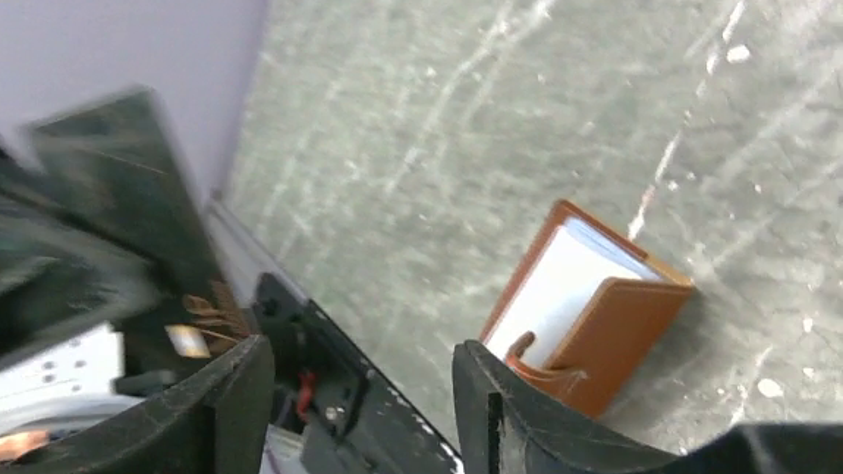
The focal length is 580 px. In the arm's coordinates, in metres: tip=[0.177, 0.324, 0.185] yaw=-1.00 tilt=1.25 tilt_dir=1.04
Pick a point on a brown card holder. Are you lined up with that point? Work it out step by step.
Brown card holder: pixel (587, 308)
Spot straight below the gripper: (698, 349)
Error right in the picture ≈ -0.016 m
Error up in the picture ≈ 0.016 m
Picture right, in the arm's axes = (cos(yaw), sin(yaw)) = (cos(-1.00), sin(-1.00)) = (0.540, -0.841)
Picture up, in the arm's axes = (-sin(yaw), cos(yaw)) = (0.841, 0.540)
Move = error right × picture right + error up × picture up = -0.016 × (0.540, -0.841) + 0.016 × (0.841, 0.540) = (0.005, 0.022) m
Goal = tip + move = (0.177, 0.324) + (0.005, 0.022) = (0.182, 0.346) m
Length of the move = √(0.005² + 0.022²) = 0.023 m
Lined up (within 0.02 m)? 0.023 ≥ 0.02, so no
